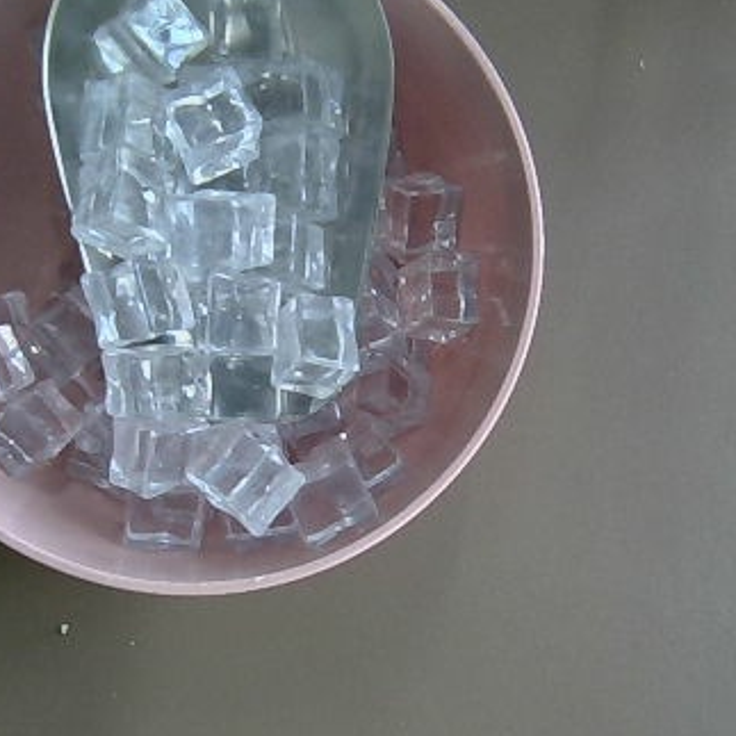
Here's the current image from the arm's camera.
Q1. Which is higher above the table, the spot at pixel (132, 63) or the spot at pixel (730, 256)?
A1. The spot at pixel (132, 63)

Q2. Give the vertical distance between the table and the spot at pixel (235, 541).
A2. 0.062 m

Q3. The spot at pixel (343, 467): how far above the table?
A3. 0.082 m

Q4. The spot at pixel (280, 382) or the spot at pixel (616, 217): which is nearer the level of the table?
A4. The spot at pixel (616, 217)

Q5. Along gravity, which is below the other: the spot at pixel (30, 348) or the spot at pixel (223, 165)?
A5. The spot at pixel (30, 348)

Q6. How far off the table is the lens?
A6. 0.391 m

